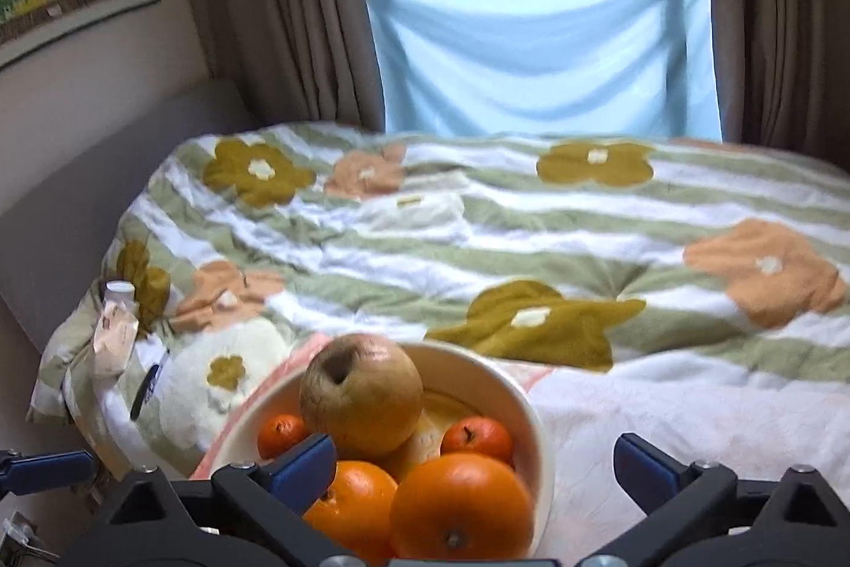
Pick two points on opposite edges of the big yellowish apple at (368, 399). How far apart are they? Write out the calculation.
Real span: about 7.2 cm
Endpoints: (319, 351), (408, 438)
Span in pixels = sqrt((408 - 319)^2 + (438 - 351)^2) = 124 px
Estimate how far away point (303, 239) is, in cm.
93.6
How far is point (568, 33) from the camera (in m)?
1.132
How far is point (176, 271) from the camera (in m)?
0.808
